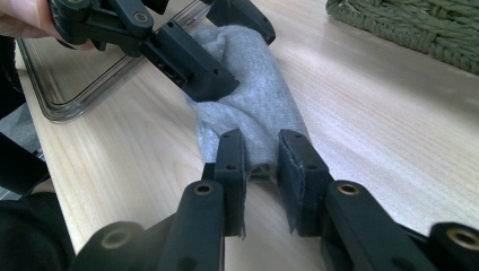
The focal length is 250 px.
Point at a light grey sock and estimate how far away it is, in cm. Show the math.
Pixel: (258, 110)
Opposite edges: (196, 111), (289, 91)
Size in the image = sqrt((289 - 196)^2 + (111 - 91)^2) = 95 px
Real size ≈ 3.9 cm
Distance from the camera = focal length * real size / size in the image = 250 * 3.9 / 95 = 10.3 cm
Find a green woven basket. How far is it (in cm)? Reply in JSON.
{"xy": [432, 26], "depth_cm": 11.0}
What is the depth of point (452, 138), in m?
0.103
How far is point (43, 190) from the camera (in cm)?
26.6
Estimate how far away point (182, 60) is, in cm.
9.4
